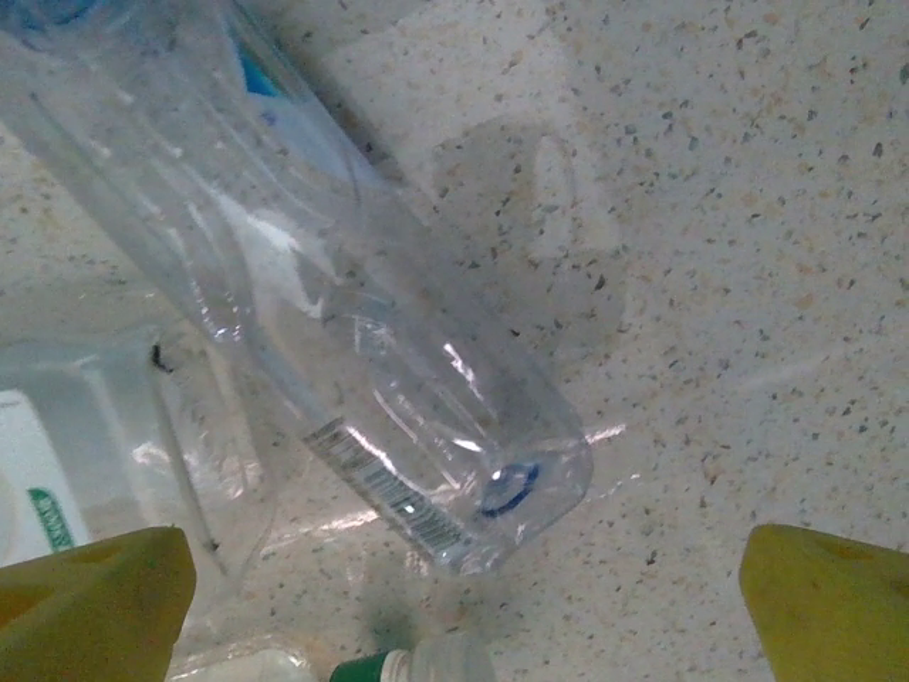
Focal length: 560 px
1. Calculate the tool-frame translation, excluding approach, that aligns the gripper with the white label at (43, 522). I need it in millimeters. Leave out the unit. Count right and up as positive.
[-100, -23]
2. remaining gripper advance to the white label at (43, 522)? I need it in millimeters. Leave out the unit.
30
